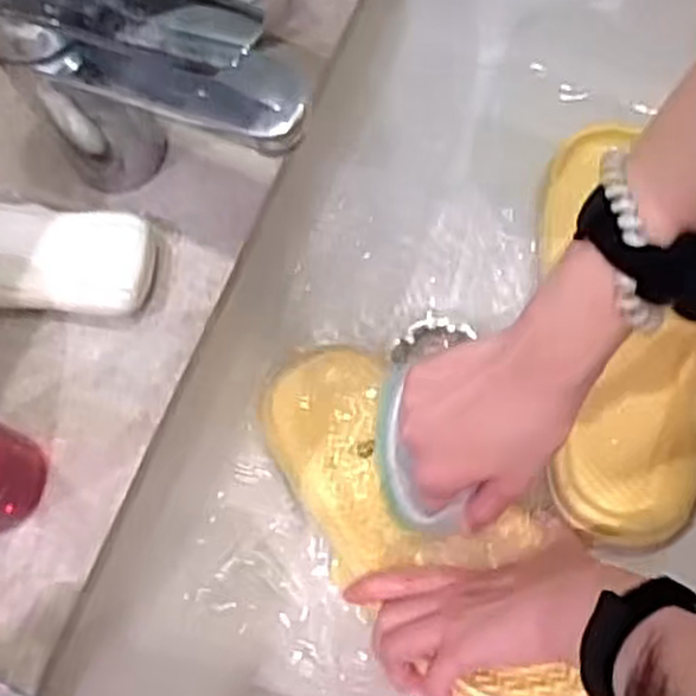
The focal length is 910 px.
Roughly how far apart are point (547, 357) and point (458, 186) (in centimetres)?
23.7

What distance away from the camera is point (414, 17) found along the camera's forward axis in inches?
22.90

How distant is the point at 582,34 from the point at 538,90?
0.044 meters

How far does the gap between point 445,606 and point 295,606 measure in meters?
0.094

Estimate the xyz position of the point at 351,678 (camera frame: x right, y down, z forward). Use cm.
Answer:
(0.2, 18.3, 50.1)

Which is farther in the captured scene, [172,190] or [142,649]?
[142,649]

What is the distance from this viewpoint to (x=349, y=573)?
1.669 ft

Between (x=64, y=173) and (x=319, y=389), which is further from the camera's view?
(x=319, y=389)

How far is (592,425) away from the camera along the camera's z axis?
523mm

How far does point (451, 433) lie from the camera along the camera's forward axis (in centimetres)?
43.6

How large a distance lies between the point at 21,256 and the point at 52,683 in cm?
20.6

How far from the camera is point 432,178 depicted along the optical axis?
0.612 metres

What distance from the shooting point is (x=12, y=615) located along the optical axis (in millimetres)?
388

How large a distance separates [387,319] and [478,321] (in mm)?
60

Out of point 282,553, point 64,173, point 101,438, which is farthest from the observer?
point 282,553

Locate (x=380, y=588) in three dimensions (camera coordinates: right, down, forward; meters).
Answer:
(0.018, 0.132, 0.497)

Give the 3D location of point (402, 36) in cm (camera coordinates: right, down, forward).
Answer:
(3.5, -19.9, 58.5)

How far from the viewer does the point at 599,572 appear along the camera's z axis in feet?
1.368

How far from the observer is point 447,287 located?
597mm

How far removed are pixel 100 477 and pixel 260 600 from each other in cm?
15.8

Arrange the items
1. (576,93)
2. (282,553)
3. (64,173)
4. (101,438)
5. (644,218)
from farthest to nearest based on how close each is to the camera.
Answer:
(576,93)
(282,553)
(64,173)
(101,438)
(644,218)

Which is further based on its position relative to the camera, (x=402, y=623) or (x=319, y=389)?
(x=319, y=389)

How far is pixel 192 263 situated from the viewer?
0.432 meters
